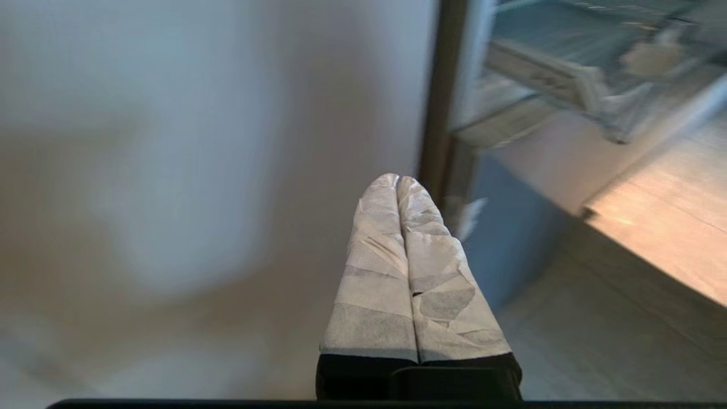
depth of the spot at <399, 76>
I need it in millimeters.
The spot at <399, 76> sits about 438 millimeters away.

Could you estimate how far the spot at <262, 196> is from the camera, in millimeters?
The spot at <262, 196> sits about 410 millimeters away.

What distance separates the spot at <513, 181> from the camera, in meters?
It's 0.622 meters away.

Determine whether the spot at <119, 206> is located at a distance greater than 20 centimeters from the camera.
yep

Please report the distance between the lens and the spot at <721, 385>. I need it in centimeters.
Its depth is about 101.2 centimeters.

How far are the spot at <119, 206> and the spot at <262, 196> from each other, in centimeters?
Around 13.4 centimeters.

